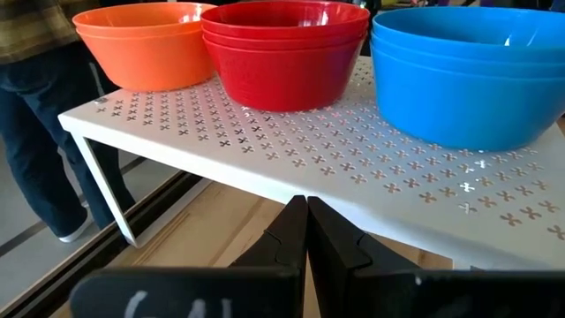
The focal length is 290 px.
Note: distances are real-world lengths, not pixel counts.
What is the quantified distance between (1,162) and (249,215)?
2.265 metres

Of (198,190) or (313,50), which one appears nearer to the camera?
(313,50)

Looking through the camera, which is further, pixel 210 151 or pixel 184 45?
pixel 184 45

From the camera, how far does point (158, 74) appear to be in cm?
22.9

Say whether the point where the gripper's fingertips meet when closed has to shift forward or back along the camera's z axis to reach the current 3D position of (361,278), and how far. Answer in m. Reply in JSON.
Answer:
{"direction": "back", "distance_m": 0.054}

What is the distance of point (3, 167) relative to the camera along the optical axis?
179.4 centimetres

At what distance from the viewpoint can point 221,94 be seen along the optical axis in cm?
24.7

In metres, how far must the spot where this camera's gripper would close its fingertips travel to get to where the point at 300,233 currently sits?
0.036

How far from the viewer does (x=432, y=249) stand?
12.4cm

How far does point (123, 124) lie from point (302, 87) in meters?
0.128

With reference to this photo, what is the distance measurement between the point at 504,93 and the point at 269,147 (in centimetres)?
12.4

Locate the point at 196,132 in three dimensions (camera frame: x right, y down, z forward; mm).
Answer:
(-58, -19, 188)

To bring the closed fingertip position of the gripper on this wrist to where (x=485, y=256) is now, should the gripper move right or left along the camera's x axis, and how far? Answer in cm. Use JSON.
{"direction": "right", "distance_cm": 7.1}

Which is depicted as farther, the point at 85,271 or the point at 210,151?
the point at 85,271

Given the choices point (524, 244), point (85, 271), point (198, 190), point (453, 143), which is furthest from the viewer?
point (198, 190)

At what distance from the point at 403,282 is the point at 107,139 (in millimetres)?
217

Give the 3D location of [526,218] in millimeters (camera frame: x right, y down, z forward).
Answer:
(105, 25, 123)

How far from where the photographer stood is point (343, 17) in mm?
228

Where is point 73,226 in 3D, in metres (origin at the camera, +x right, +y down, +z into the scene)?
(-0.959, 0.295, 1.285)

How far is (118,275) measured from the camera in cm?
3.4

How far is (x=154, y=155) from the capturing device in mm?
184

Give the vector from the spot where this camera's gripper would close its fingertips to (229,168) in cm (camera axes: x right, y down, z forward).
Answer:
(-4.1, -1.5, 4.9)

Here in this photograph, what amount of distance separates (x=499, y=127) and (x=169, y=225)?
0.324 metres

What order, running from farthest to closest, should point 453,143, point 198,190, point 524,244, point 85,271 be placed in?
point 198,190, point 85,271, point 453,143, point 524,244

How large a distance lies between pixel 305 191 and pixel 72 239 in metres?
1.576

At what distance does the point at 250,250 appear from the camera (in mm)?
65

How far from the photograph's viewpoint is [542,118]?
150 mm
